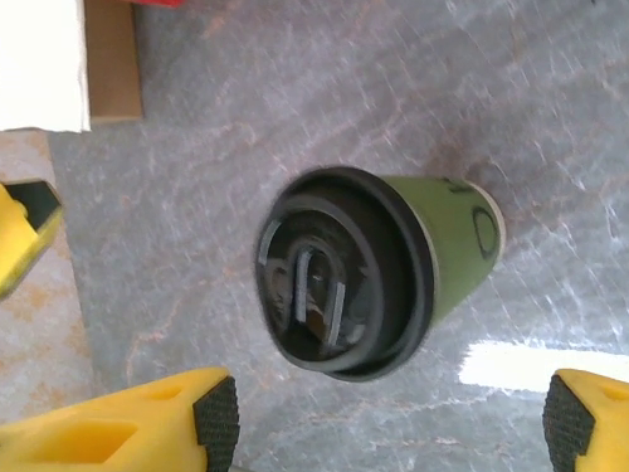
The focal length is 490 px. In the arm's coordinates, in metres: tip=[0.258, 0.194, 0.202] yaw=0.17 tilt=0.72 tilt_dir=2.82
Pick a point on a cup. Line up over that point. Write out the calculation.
Cup: pixel (359, 266)
Going straight down, the gripper lands at: (621, 234)
Gap right in the picture ≈ -0.065 m
Gap up in the picture ≈ 0.000 m
Picture right, in the arm's axes = (cos(yaw), sin(yaw)) = (cos(0.17), sin(0.17)) = (0.986, 0.169)
Picture up, in the arm's axes = (-sin(yaw), cos(yaw)) = (-0.169, 0.986)
Move = gap right × picture right + gap up × picture up = -0.065 × (0.986, 0.169) + 0.000 × (-0.169, 0.986) = (-0.064, -0.011) m
New position = tip + move = (0.258, 0.194) + (-0.064, -0.011) = (0.194, 0.183) m
Distance to move = √((-0.064)² + (-0.011)²) = 0.065 m
Lined up before moving (within 0.02 m)? 0.065 ≥ 0.02, so no
